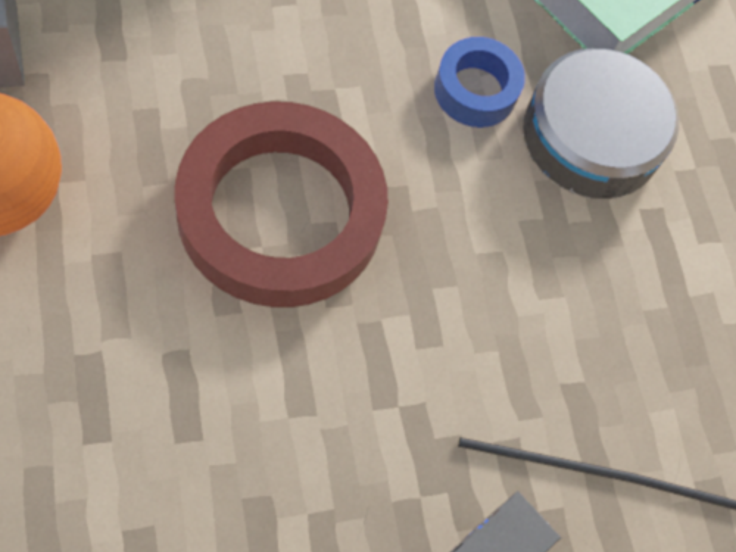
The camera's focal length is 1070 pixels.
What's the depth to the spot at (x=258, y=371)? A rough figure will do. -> 56 centimetres.
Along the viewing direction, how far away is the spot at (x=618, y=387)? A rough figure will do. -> 58 centimetres.
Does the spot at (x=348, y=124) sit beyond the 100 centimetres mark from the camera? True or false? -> False.
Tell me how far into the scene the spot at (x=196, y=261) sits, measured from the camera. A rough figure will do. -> 57 centimetres.
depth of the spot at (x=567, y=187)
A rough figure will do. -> 62 centimetres.
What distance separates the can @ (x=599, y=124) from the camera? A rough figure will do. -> 60 centimetres.
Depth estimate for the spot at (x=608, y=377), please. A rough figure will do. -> 58 centimetres.
